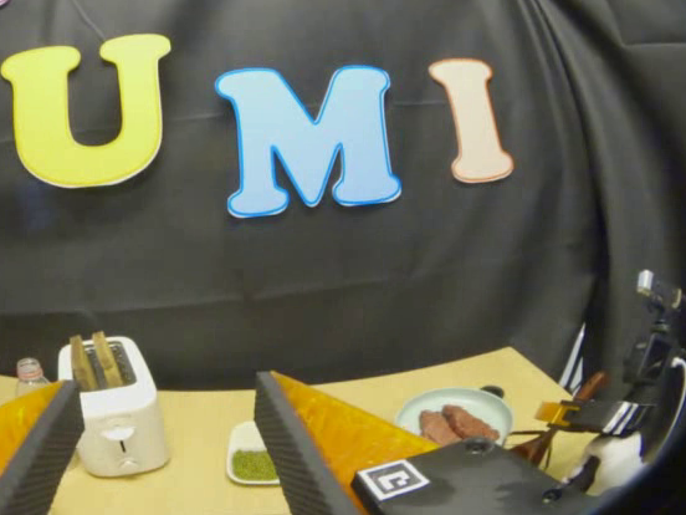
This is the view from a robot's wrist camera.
[request] Depth reading at the surface at (133,331)? (in m) Round it. Number only.
[reply] 0.74
[request] Please tell me whether the surface at (220,172) or the surface at (467,152) is farther from the camera.
[reply] surface at (467,152)
[request] Which lies at a shorter distance from the camera: the surface at (327,275) or the surface at (134,106)?
[reply] surface at (134,106)
[request] Between the surface at (134,106) and the surface at (302,37), what's the distance? (in m) Round it. Number only.
[reply] 0.40
[request] distance camera the surface at (336,273)
(in m) Round it. Number only.
[reply] 0.86
